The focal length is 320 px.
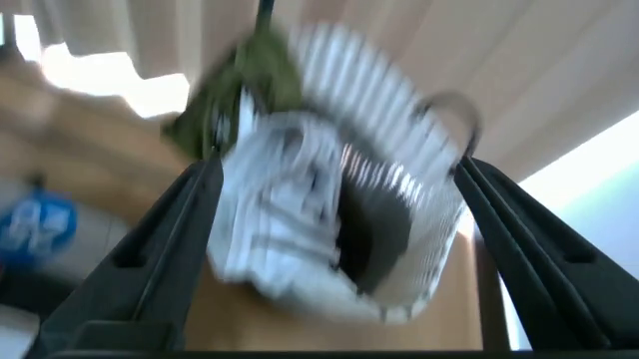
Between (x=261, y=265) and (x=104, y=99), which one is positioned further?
(x=104, y=99)

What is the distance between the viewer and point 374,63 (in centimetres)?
60.3

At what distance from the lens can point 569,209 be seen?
0.774m

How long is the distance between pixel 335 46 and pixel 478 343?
0.831 m

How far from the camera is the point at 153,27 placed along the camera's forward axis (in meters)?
0.781

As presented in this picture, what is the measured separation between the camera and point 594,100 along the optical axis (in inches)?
27.49

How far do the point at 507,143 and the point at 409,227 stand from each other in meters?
0.462

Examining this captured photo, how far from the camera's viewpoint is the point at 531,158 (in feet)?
2.805

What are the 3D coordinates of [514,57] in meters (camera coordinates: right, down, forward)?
(0.418, -0.258, 0.686)

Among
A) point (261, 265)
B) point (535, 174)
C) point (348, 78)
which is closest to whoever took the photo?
point (261, 265)

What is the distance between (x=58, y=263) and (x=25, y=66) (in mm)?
661

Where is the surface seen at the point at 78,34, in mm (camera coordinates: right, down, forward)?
(-602, -364, 813)

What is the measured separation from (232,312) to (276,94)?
0.507 meters

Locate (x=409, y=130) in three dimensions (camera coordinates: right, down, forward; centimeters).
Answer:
(16.3, -8.7, 57.6)

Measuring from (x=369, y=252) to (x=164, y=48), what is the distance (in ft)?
2.355

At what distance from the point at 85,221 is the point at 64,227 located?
0.100ft

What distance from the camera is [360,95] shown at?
659 mm

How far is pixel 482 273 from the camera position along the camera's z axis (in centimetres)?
94.0

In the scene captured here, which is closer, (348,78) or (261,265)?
(261,265)

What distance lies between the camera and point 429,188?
552mm

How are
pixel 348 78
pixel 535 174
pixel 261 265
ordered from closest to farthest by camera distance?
1. pixel 261 265
2. pixel 348 78
3. pixel 535 174

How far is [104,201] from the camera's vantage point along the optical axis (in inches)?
28.16

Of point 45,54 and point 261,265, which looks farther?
point 45,54
